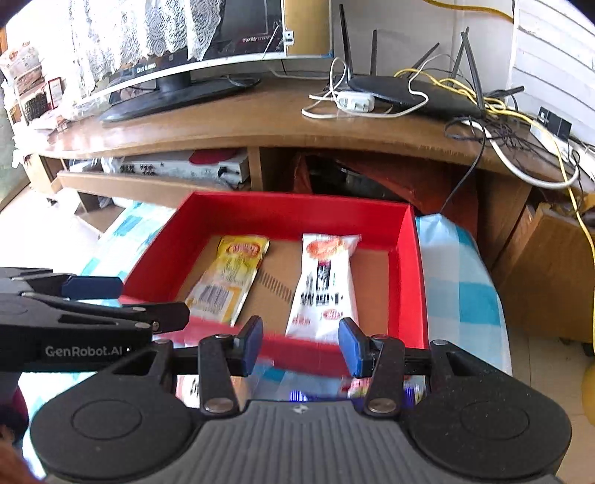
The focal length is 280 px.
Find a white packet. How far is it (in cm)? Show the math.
Location: (325, 296)
Edges: (298, 281), (353, 290)
Size in pixels = √((353 − 298)² + (290 − 281)²) = 56 px
Physical size ≈ 5.9 cm
Depth = focal length × physical size ÷ size in pixels = 280 × 5.9 ÷ 56 = 29.5 cm
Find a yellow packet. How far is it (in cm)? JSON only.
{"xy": [218, 296], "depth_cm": 28.8}
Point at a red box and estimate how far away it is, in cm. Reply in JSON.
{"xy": [385, 226], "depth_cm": 31.9}
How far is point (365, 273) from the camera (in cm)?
31.4
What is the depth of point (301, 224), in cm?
34.2
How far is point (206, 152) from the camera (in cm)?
42.9
